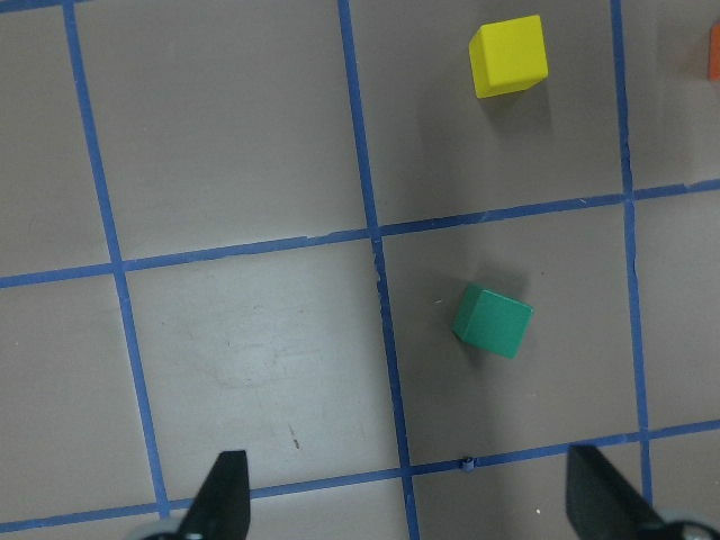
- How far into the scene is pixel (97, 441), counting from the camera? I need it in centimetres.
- Somewhere near 50.5 cm.
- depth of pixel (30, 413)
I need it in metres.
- Close to 0.498 m.
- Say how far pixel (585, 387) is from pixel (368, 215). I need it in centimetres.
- Straight line: 27.2 cm.
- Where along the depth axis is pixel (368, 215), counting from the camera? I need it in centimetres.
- I'd say 47.9 cm.
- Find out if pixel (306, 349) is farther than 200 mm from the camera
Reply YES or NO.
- YES
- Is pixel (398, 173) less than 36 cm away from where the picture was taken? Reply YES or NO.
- NO
